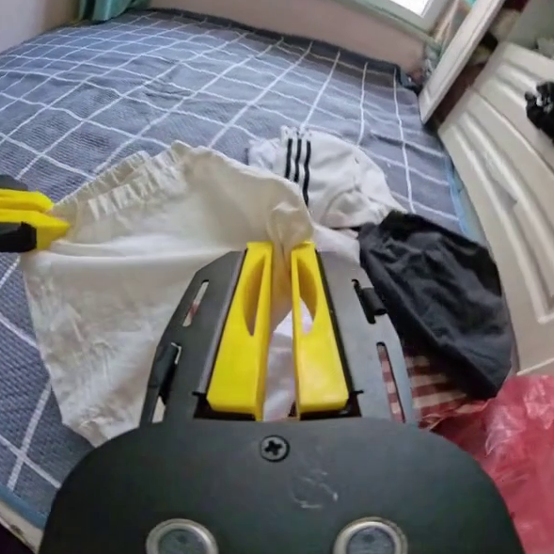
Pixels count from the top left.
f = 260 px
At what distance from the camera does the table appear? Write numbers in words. no table in view
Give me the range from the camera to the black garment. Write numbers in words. two hundred ninety-five millimetres
